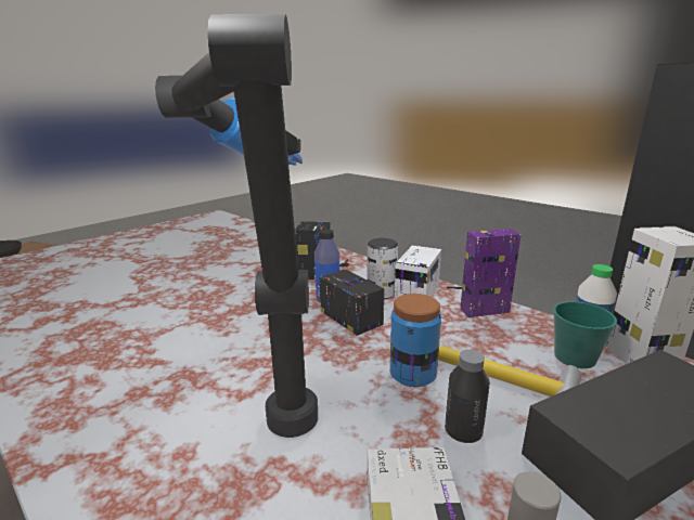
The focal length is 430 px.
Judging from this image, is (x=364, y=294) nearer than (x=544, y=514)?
No

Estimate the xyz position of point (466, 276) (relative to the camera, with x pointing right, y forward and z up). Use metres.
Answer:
(0.236, 0.842, -0.033)

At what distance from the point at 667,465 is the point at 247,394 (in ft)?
1.710

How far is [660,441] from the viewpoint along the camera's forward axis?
17.71 inches

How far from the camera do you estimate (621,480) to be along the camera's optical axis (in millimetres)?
412

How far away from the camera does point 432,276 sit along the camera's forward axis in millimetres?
920

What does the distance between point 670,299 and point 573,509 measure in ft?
1.164

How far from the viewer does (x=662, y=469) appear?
43.6 cm

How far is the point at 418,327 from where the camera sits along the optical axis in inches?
24.00

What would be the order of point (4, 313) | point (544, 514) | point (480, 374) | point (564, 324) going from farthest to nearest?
point (4, 313)
point (564, 324)
point (480, 374)
point (544, 514)

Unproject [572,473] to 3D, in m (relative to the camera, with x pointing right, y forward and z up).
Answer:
(0.246, 0.466, -0.234)

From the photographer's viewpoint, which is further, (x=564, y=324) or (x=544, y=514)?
(x=564, y=324)

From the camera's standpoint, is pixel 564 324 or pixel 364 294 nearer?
pixel 564 324

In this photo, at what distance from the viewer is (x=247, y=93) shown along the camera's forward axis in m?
0.358

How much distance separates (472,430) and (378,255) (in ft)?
1.401

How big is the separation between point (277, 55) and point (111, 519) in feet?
1.630

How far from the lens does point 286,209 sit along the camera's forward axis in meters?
0.435

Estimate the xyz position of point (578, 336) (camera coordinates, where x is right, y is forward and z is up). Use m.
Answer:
(0.361, 0.666, -0.119)

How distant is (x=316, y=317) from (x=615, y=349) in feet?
1.762

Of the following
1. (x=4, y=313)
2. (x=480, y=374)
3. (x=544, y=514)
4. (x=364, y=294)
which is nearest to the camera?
(x=544, y=514)

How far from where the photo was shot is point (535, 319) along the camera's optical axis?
33.23 inches

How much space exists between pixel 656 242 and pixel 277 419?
0.600 meters

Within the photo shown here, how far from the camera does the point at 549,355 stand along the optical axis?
727 millimetres
